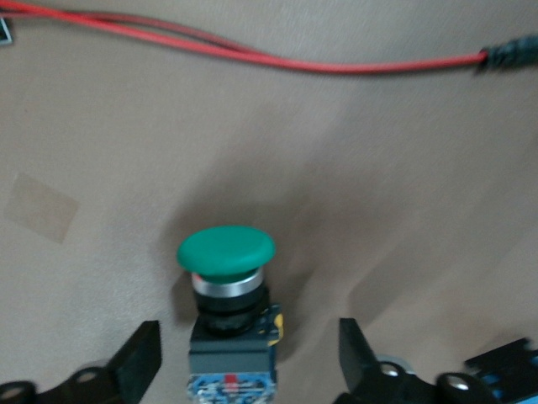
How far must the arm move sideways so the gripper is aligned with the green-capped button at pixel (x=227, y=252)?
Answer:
0.6 cm to the left
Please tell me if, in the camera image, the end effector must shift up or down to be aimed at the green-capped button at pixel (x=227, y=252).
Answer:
up
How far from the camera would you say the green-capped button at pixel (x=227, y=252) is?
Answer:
12.2 cm
